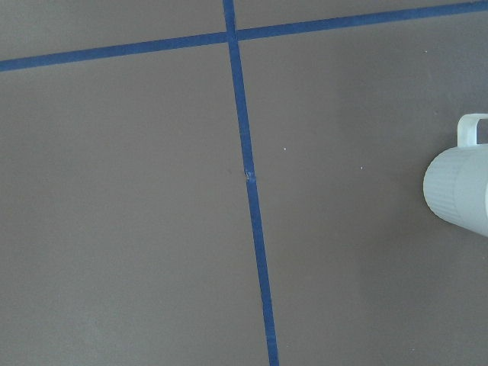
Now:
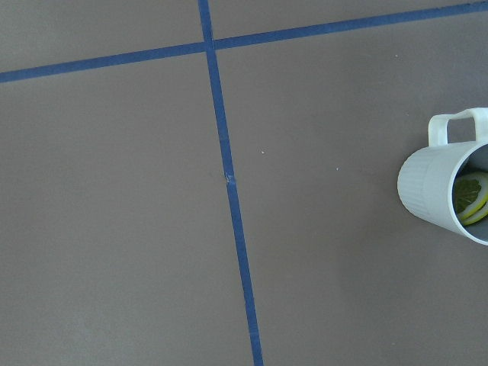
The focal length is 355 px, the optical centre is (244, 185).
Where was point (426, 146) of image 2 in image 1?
[454, 146]
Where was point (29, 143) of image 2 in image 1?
[40, 134]
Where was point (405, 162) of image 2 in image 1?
[432, 162]
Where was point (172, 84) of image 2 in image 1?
[192, 75]
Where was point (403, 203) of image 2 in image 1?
[429, 204]
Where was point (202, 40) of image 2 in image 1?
[225, 29]
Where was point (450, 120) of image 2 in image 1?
[480, 120]
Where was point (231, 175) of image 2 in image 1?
[251, 172]
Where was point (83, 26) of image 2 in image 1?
[100, 12]
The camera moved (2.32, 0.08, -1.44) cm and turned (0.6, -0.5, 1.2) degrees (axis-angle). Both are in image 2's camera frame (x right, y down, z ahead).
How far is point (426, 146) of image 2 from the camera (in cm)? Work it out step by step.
Same point in image 1: (454, 146)
Lens distortion: small
Without the rotation = (454, 146) rotated by (-0.6, 0.5, -1.2) degrees = (457, 145)
Parallax in x = 457 - 426 = 31 px
Pixels from centre = 457 - 244 = 213 px
Depth = (focal length · move right - pixels from centre · move ahead) / parallax = (355 · 2.32 - 213 · (-1.44)) / 31 = (823.6 - (-306.72)) / 31 = 1130.32 / 31 = 36.5 cm
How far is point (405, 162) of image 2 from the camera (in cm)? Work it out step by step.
Same point in image 1: (432, 162)
Lens distortion: small
Without the rotation = (432, 162) rotated by (-0.6, 0.5, -1.2) degrees = (435, 162)
Parallax in x = 435 - 405 = 30 px
Pixels from centre = 435 - 244 = 191 px
Depth = (focal length · move right - pixels from centre · move ahead) / parallax = (355 · 2.32 - 191 · (-1.44)) / 30 = (823.6 - (-275.04)) / 30 = 1098.64 / 30 = 36.6 cm
